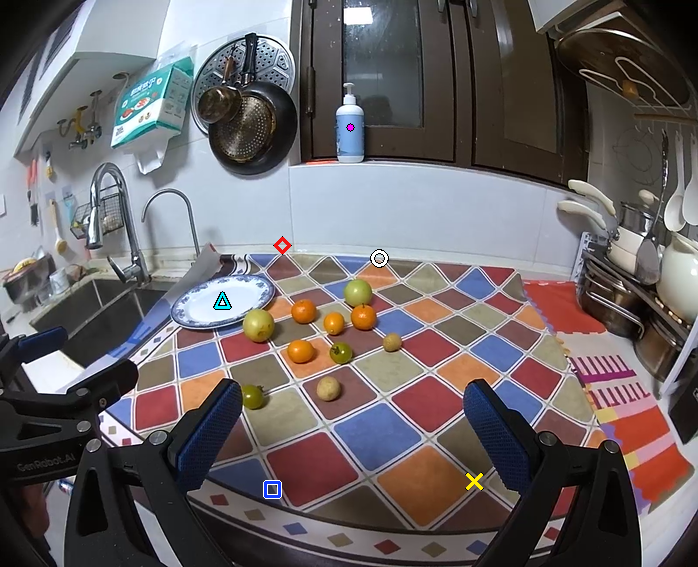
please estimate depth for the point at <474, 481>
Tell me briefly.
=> Looks like 19.5cm.
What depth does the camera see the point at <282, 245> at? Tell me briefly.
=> Close to 63.2cm.
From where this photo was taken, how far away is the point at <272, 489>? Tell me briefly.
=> Roughly 19.5cm.
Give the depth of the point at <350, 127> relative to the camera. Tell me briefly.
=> It's about 48.2cm away.
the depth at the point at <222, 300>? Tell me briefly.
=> Approximately 50.4cm.
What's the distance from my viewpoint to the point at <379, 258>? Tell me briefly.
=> Depth: 58.6cm.
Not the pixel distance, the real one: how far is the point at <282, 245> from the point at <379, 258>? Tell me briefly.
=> Looks like 24.1cm.
